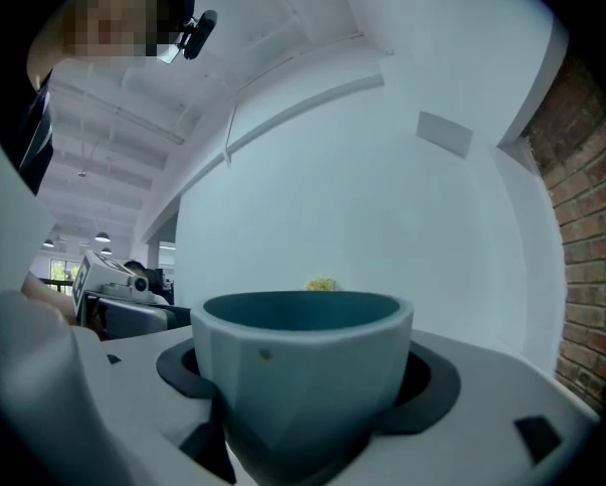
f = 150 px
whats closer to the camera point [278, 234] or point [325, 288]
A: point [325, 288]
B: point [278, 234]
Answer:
A
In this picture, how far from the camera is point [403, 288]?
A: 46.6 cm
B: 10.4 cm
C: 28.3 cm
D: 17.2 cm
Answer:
A
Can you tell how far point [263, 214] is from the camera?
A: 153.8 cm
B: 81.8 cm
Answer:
B
